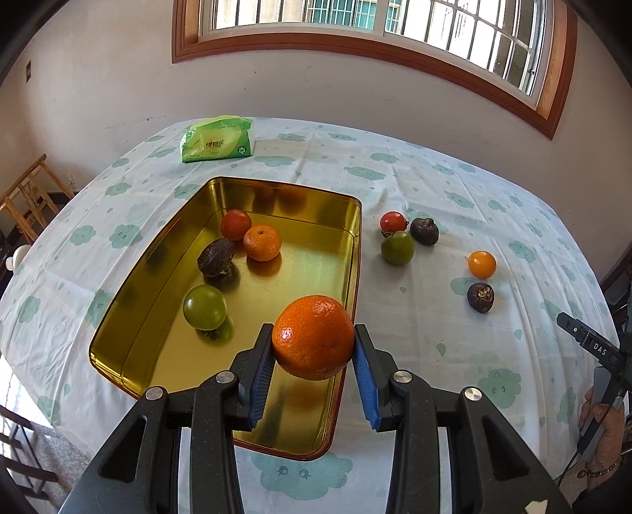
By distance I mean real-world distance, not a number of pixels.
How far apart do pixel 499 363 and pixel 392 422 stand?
21.2cm

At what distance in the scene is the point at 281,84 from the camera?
2.145ft

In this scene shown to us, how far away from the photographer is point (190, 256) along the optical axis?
0.770ft

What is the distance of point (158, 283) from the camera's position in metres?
0.198

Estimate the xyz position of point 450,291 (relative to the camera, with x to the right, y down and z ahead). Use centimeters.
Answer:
(15.1, 2.6, 23.9)

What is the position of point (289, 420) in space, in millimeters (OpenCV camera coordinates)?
(-18, 108, 149)

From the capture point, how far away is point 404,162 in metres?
0.450

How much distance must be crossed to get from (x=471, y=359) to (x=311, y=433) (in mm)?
161

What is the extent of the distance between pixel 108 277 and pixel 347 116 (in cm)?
81.2

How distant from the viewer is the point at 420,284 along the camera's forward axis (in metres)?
0.241

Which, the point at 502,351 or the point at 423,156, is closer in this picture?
the point at 502,351

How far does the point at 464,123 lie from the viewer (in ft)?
2.039

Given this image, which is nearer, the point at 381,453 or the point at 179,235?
the point at 381,453

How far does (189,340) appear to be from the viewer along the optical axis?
179mm

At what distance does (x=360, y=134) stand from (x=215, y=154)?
0.360m

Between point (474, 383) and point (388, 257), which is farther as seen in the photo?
point (388, 257)

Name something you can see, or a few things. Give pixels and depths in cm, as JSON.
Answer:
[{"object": "red tomato", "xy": [236, 224], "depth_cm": 23.9}, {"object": "dark wrinkled fruit", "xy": [215, 257], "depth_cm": 20.2}, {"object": "green fruit", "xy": [204, 307], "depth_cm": 17.0}, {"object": "green tissue pack", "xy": [216, 139], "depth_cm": 36.0}, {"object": "small orange", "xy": [482, 264], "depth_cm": 24.1}, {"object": "small tangerine", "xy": [262, 242], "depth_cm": 22.2}]

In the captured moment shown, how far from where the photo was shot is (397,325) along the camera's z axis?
207mm
